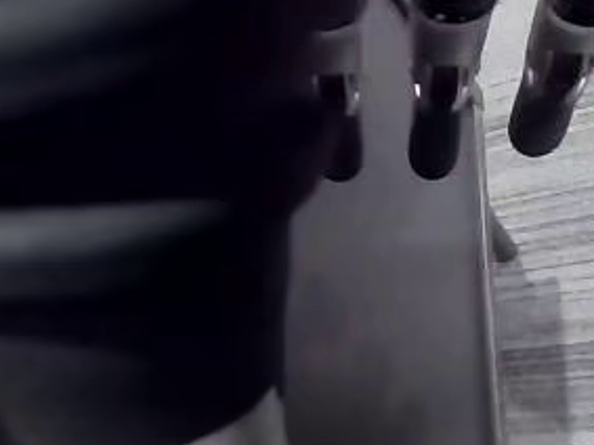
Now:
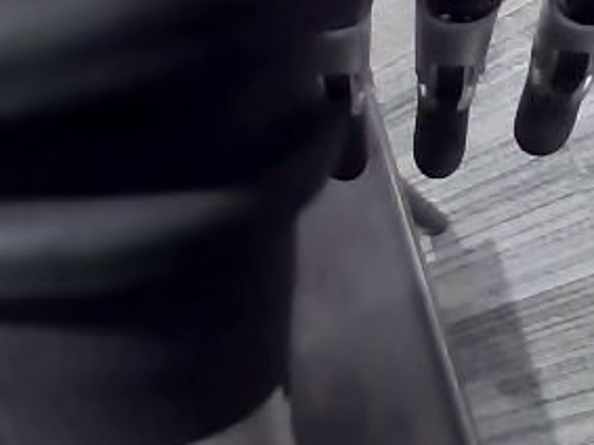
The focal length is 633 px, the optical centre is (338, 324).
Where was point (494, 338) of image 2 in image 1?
[534, 375]
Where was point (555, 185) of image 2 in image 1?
out of view
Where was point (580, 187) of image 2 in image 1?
out of view
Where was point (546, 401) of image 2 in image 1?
out of view
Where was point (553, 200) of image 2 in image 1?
out of view
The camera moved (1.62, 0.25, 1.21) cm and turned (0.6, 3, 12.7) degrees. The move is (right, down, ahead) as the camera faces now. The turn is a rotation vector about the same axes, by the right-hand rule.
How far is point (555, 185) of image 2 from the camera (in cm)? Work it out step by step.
Match in image 1: out of view, so can't triangulate
Depth ≈ 58.8 cm
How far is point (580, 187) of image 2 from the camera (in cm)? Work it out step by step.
Match in image 1: out of view, so can't triangulate
Depth ≈ 57.7 cm
